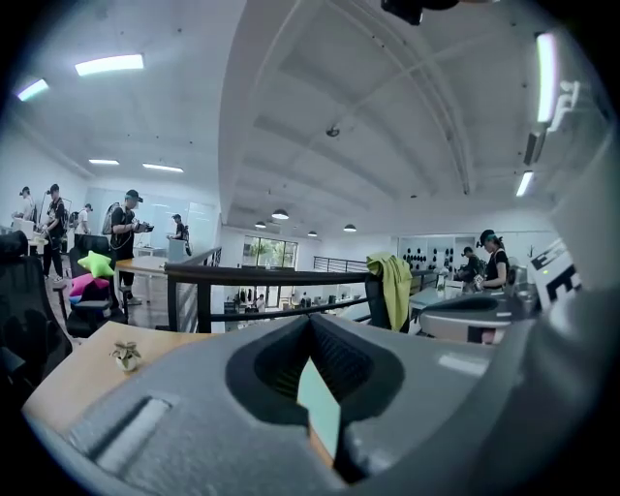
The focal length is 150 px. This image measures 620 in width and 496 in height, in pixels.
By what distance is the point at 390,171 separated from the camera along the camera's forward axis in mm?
3662

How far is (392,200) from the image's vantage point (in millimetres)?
5430

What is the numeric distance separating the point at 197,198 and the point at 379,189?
6138mm

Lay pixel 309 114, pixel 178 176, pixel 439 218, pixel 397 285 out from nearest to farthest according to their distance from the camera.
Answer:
pixel 397 285, pixel 309 114, pixel 178 176, pixel 439 218

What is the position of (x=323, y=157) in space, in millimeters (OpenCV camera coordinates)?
(390, -2270, 3483)

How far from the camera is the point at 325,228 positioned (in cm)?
819.8

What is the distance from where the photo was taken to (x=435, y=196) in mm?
4218

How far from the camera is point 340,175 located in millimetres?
4270

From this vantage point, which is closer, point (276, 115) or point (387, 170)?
point (276, 115)

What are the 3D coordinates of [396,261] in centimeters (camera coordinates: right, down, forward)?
(69.6, 13.3, 104.5)

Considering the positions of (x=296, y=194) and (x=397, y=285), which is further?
(x=296, y=194)

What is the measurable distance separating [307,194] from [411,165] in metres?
3.738

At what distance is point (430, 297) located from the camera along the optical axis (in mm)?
1298

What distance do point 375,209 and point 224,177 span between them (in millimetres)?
6049

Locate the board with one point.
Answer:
(323, 408)

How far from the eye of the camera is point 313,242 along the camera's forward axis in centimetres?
895.9

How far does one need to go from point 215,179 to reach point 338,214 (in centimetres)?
580.9

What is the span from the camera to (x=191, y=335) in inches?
16.89
